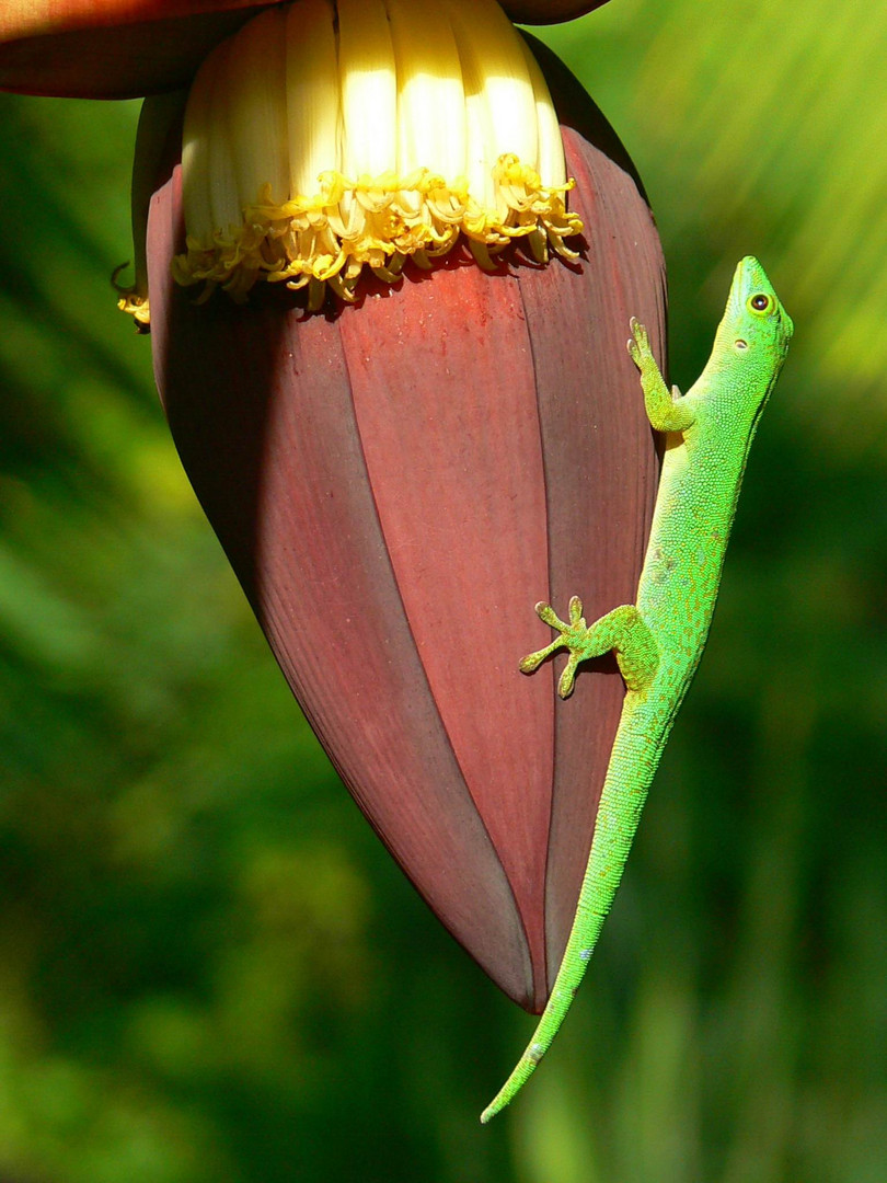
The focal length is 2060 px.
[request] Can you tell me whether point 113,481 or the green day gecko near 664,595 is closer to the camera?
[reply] The green day gecko near 664,595
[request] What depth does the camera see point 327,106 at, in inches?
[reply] Approx. 10.9 inches
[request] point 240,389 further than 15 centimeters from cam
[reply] Yes
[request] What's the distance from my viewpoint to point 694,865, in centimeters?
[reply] Approx. 44.0 centimeters
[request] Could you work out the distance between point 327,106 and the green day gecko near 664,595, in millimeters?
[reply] Approx. 104 millimeters
